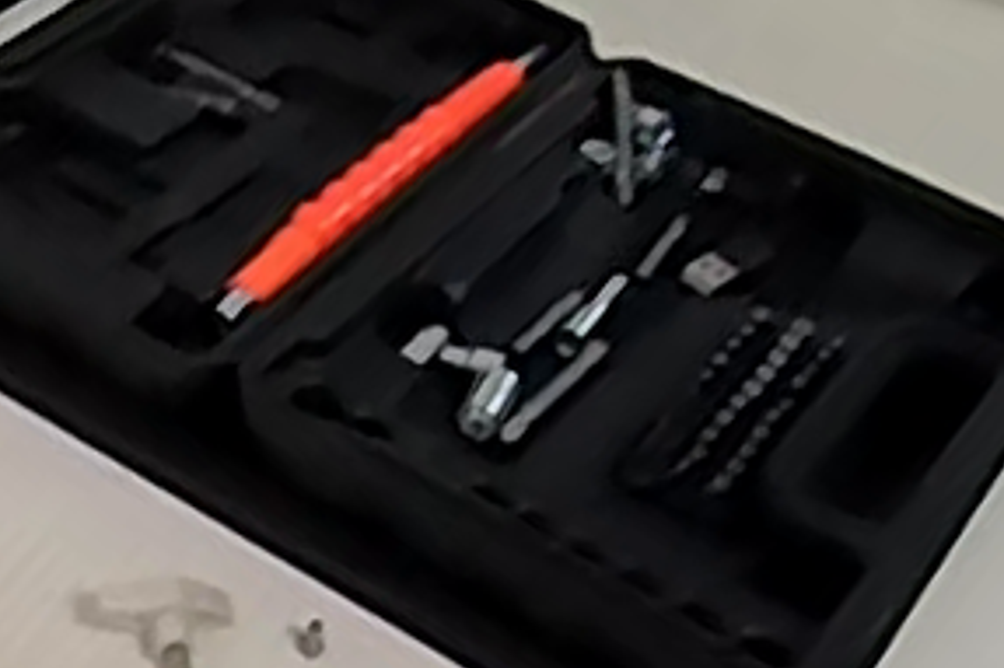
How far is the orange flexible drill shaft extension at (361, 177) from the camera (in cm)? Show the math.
Opposite edges: (216, 311), (518, 57)
True size ≈ 11.8 cm
Size in the image = √((518 - 216)² + (311 - 57)²) = 395 px
Focal length ≈ 1980 px
Depth = focal length · true size / size in the image = 1980 · 11.8 / 395 = 59.1 cm
